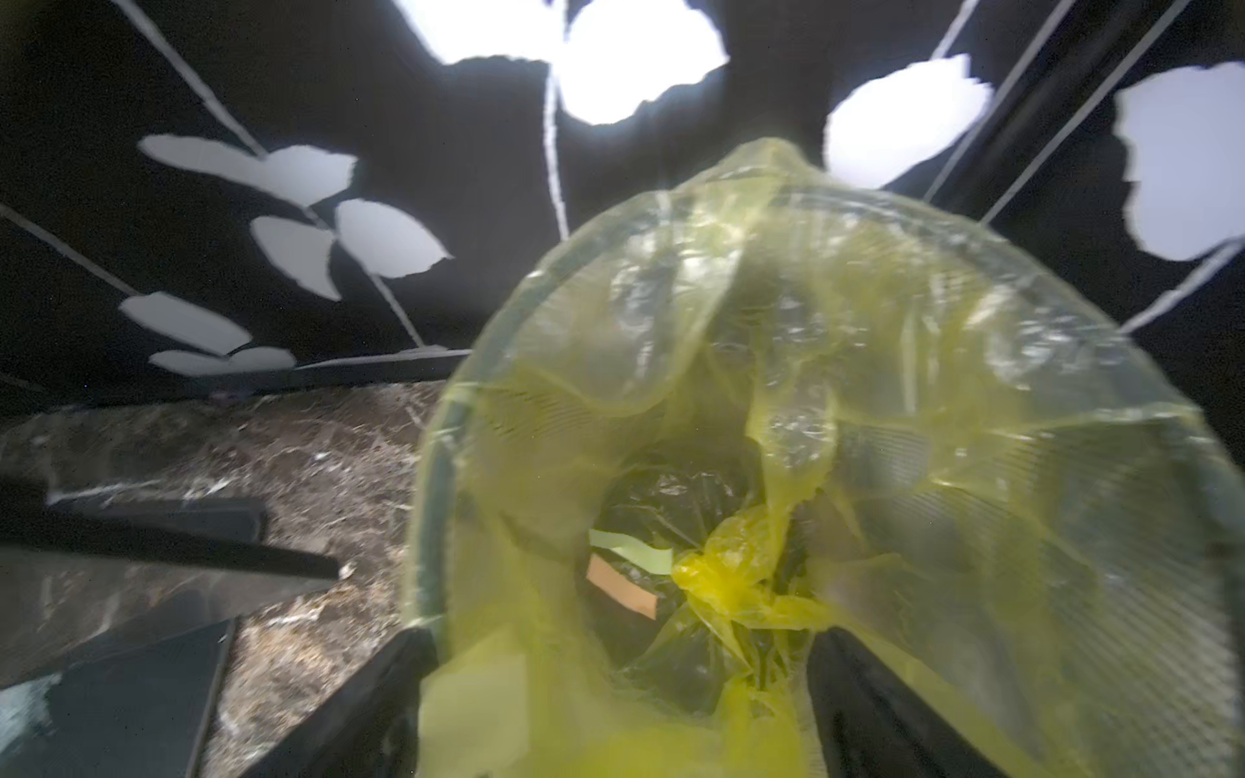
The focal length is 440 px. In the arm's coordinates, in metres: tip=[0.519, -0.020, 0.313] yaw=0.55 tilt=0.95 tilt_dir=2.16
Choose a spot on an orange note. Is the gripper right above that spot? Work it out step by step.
Orange note: pixel (620, 585)
Going straight down, the gripper lands at: (633, 645)
Offset right in the picture ~ -0.010 m
Offset up in the picture ~ 0.039 m
Picture right, in the arm's axes = (cos(yaw), sin(yaw)) = (cos(0.55), sin(0.55)) = (0.853, 0.523)
Picture up, in the arm's axes = (-sin(yaw), cos(yaw)) = (-0.523, 0.853)
Move = offset right * picture right + offset up * picture up = -0.010 * (0.853, 0.523) + 0.039 * (-0.523, 0.853) = (-0.029, 0.028) m
Goal = tip + move = (0.519, -0.020) + (-0.029, 0.028) = (0.490, 0.008) m
Distance to move = sqrt((-0.029)**2 + 0.028**2) = 0.040 m
Lined up (within 0.02 m)? 0.040 >= 0.02, so no
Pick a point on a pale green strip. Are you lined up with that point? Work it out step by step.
Pale green strip: pixel (629, 548)
Going straight down, the gripper lands at: (633, 645)
Offset right in the picture ~ -0.002 m
Offset up in the picture ~ 0.065 m
Picture right, in the arm's axes = (cos(yaw), sin(yaw)) = (cos(0.55), sin(0.55)) = (0.853, 0.523)
Picture up, in the arm's axes = (-sin(yaw), cos(yaw)) = (-0.523, 0.853)
Move = offset right * picture right + offset up * picture up = -0.002 * (0.853, 0.523) + 0.065 * (-0.523, 0.853) = (-0.036, 0.054) m
Goal = tip + move = (0.519, -0.020) + (-0.036, 0.054) = (0.483, 0.034) m
Distance to move = sqrt((-0.036)**2 + 0.054**2) = 0.065 m
Lined up (within 0.02 m)? 0.065 >= 0.02, so no
